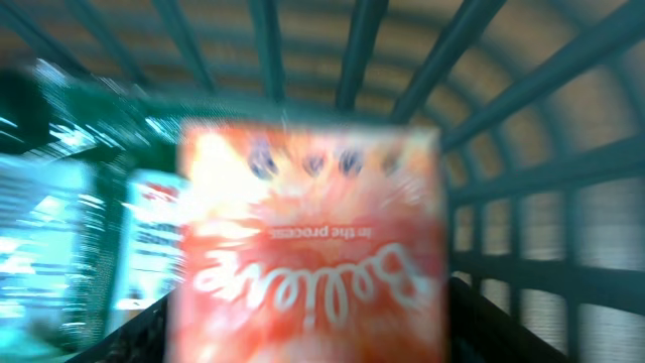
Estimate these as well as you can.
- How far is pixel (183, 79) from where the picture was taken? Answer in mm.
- roughly 158 mm
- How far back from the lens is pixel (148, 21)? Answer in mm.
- roughly 121 mm
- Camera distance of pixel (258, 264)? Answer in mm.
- roughly 67 mm
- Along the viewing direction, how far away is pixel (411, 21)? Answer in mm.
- roughly 105 mm
